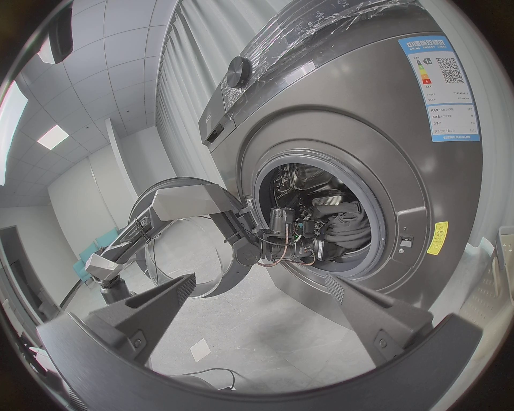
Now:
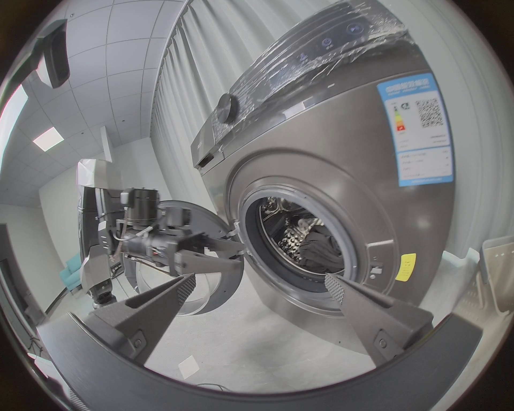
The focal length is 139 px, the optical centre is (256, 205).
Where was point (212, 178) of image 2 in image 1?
[223, 152]
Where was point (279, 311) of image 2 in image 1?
[292, 294]
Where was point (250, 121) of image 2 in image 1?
[265, 81]
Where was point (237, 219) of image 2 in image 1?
[249, 195]
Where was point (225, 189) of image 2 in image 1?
[236, 163]
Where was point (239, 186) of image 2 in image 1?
[252, 157]
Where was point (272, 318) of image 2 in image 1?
[284, 300]
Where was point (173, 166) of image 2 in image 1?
[181, 153]
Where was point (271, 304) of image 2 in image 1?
[283, 287]
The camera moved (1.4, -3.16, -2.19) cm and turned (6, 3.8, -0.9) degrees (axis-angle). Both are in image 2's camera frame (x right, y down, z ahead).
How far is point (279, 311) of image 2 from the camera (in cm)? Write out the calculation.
Same point in image 1: (292, 294)
Lens distortion: too large to triangulate
Estimated depth ~ 53.7 cm
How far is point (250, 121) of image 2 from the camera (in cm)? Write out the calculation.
Same point in image 1: (265, 81)
Lens distortion: too large to triangulate
Estimated depth ~ 21.3 cm
